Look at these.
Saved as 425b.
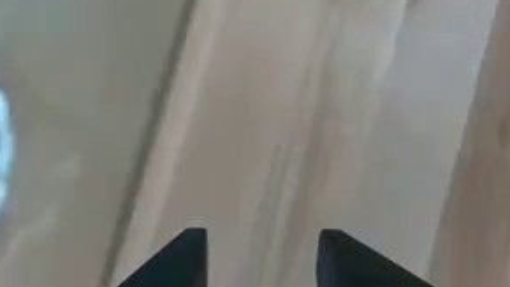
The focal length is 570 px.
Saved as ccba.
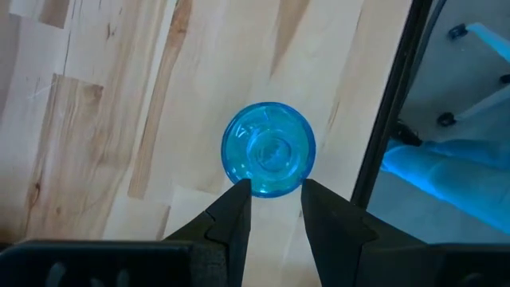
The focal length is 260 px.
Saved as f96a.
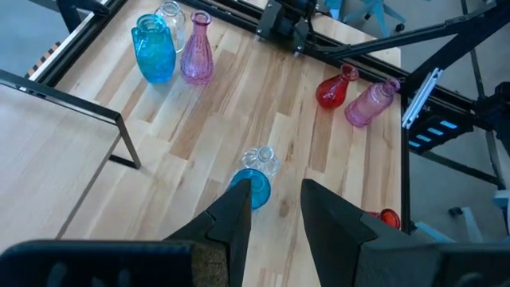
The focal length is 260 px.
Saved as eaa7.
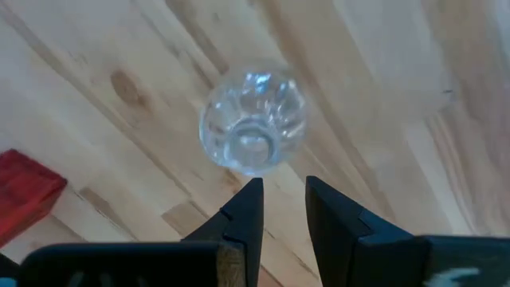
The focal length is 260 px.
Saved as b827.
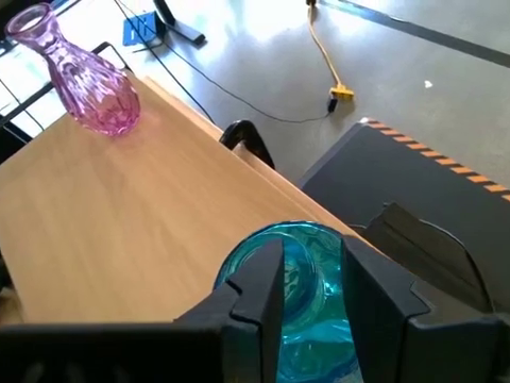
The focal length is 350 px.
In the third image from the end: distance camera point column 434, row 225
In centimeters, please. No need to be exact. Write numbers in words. One hundred fifty-five centimetres.
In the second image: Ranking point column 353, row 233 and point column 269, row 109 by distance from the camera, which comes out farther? Point column 269, row 109.
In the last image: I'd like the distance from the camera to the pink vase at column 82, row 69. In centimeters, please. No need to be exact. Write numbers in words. Thirty centimetres.
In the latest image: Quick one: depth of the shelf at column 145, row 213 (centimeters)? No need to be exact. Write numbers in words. Twenty-eight centimetres.
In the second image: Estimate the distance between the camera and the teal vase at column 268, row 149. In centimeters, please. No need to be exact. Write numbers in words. Seventeen centimetres.
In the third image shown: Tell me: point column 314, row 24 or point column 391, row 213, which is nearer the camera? Point column 391, row 213.
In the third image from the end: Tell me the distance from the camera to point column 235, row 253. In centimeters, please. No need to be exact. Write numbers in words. Seven centimetres.
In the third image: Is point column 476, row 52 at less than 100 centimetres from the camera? Nope.
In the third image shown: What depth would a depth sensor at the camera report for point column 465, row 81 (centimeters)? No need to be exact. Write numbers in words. Two hundred thirty-four centimetres.
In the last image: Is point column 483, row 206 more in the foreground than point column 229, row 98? Yep.
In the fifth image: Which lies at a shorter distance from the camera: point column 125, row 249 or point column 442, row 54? Point column 125, row 249.
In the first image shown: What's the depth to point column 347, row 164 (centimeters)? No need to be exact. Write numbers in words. Twenty-nine centimetres.
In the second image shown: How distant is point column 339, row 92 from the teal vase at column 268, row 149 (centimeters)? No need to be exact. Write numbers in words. Fourteen centimetres.
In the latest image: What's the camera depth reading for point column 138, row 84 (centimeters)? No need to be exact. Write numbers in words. Thirty-eight centimetres.
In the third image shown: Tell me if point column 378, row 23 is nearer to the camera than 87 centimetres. Nope.
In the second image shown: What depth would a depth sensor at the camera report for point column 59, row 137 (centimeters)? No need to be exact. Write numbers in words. Twenty-four centimetres.
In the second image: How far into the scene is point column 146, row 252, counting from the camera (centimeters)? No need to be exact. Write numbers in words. Three centimetres.
